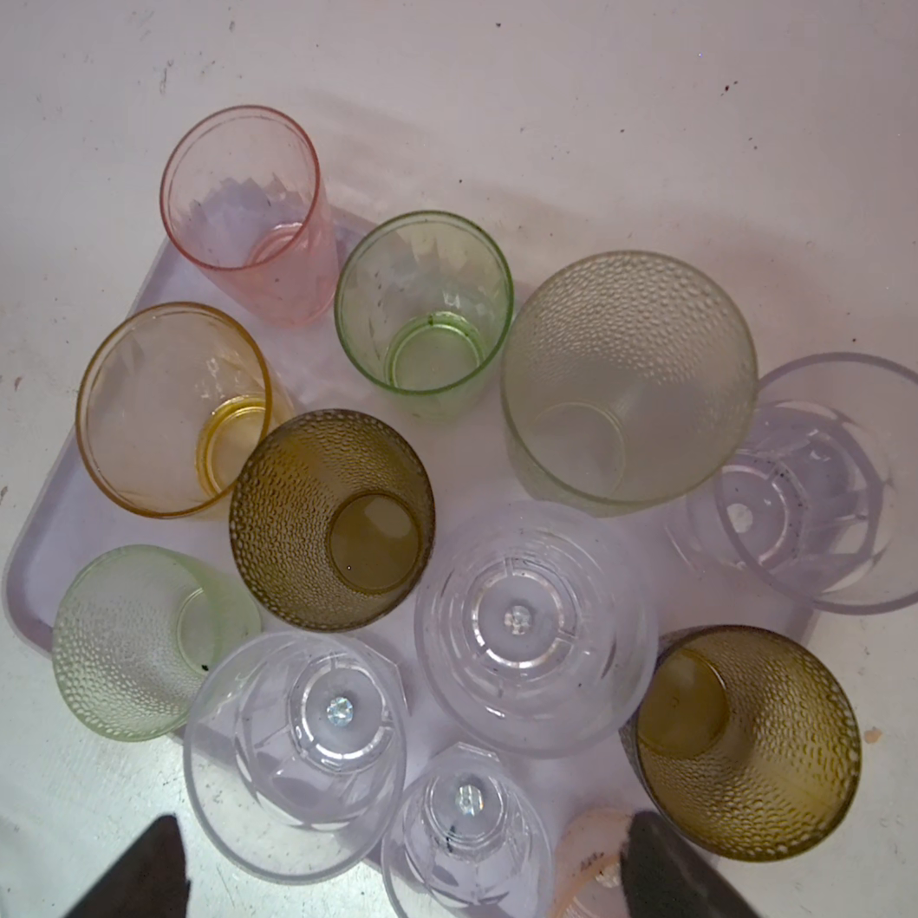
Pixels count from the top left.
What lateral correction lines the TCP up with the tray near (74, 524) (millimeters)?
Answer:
Roughly 191 millimeters left for the tray near (74, 524).
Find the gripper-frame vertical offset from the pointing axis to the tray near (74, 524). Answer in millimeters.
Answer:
The gripper should go 67 millimeters down.
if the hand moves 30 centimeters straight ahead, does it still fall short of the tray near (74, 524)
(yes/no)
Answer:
no
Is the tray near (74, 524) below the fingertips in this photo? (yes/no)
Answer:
No.
